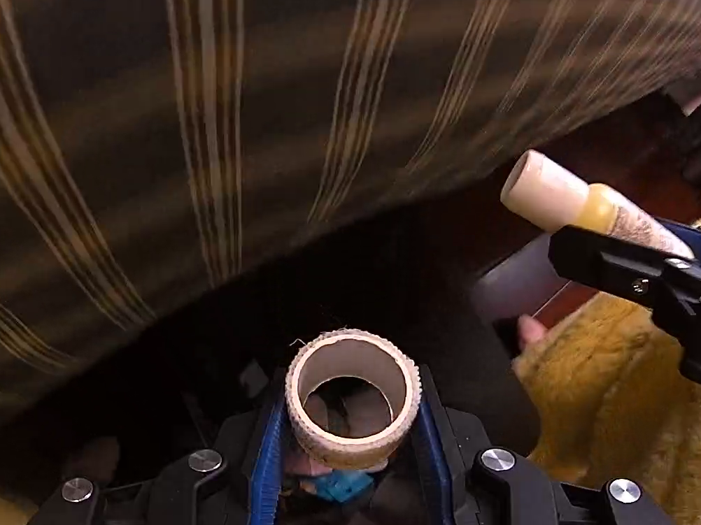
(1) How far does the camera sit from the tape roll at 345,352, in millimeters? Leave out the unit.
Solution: 113
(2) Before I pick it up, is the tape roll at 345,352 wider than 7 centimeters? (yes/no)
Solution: No
